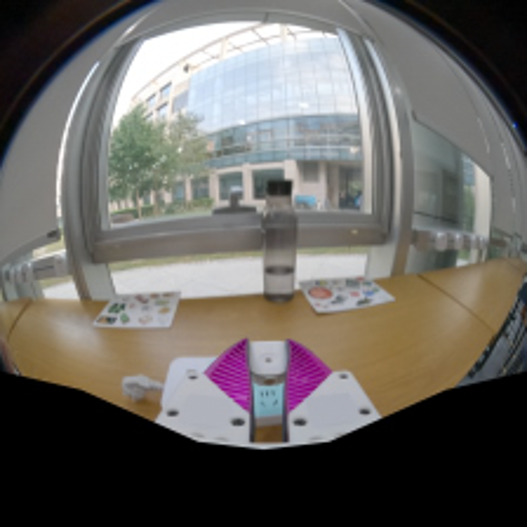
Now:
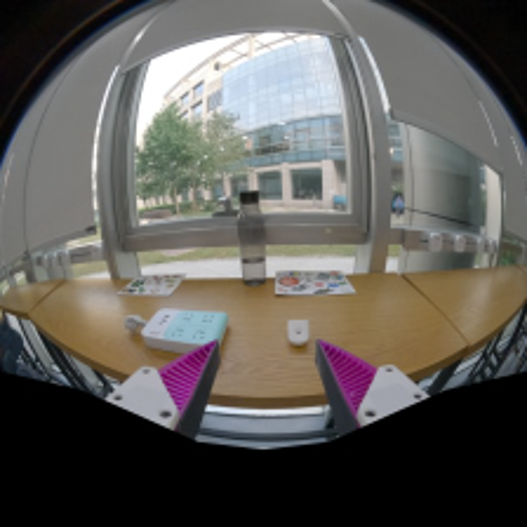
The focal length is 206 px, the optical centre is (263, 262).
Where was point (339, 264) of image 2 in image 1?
[350, 267]
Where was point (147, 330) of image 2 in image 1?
[168, 399]
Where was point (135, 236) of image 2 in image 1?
[108, 242]
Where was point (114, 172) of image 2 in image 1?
[83, 159]
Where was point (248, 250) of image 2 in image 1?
[276, 258]
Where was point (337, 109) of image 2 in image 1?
[355, 102]
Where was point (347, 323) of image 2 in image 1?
[407, 335]
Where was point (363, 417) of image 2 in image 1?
on the gripper
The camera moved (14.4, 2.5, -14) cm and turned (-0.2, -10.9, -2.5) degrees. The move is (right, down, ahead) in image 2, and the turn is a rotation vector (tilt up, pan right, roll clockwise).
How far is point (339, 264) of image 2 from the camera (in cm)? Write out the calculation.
In image 1: (350, 267)
Lens distortion: too large to triangulate
Depth by eye ~ 77.6 cm
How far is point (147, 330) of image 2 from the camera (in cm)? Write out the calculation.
In image 1: (168, 399)
Lens distortion: too large to triangulate
Depth by eye ~ 33.2 cm
